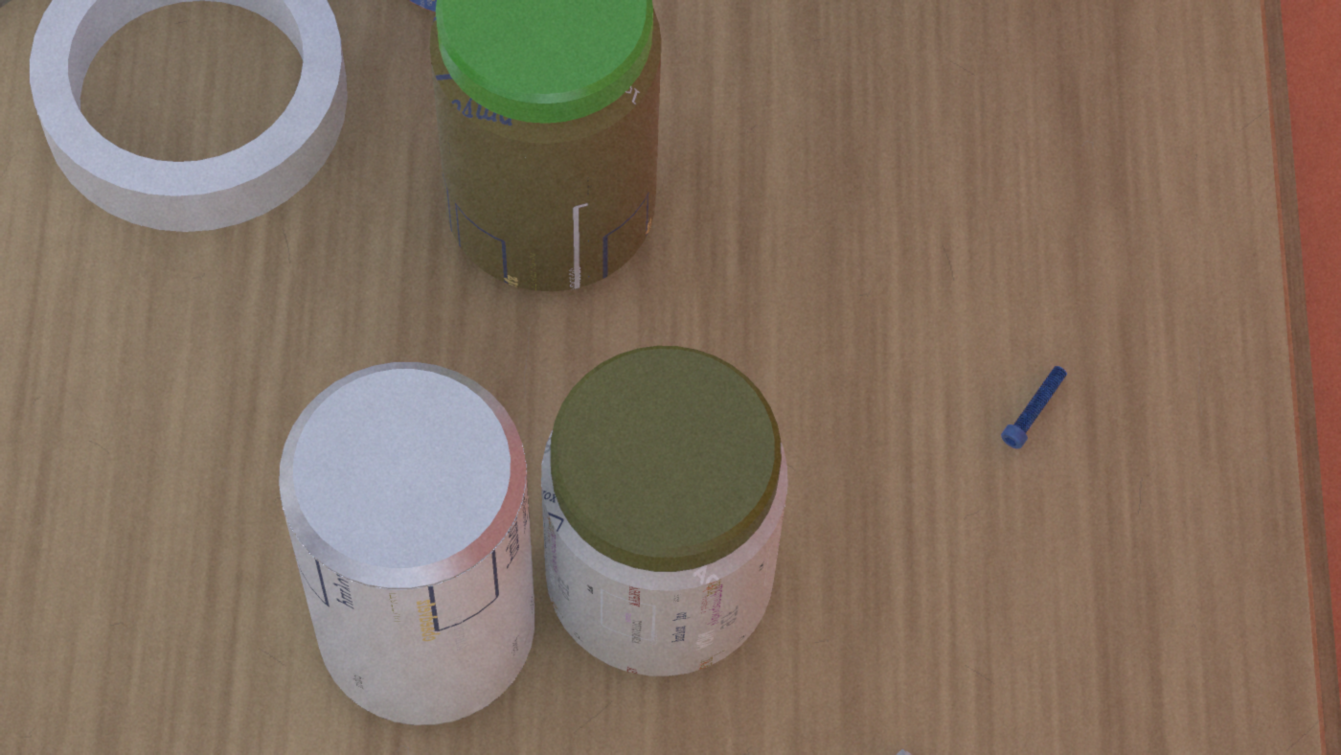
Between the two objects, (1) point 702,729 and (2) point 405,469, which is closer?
(2) point 405,469

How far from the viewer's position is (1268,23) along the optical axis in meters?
2.042

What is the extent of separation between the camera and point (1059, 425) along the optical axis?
2.990 ft

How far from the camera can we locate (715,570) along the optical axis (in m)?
0.802

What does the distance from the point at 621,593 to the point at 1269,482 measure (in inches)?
8.85

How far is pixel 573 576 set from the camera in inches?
32.40

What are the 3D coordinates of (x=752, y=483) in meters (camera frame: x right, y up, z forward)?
(0.023, -0.029, 0.794)

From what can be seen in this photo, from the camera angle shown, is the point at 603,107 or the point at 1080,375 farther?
the point at 1080,375

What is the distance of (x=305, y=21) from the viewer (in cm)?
94.1

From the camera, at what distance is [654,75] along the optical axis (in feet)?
2.774

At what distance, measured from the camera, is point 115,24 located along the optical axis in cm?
96.2

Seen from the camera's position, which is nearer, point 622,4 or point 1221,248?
point 622,4

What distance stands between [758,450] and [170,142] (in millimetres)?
260

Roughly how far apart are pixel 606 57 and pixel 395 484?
5.70 inches

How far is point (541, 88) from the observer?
820mm

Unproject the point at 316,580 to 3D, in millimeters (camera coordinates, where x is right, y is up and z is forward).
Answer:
(-96, -55, 779)

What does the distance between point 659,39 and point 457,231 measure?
0.355ft
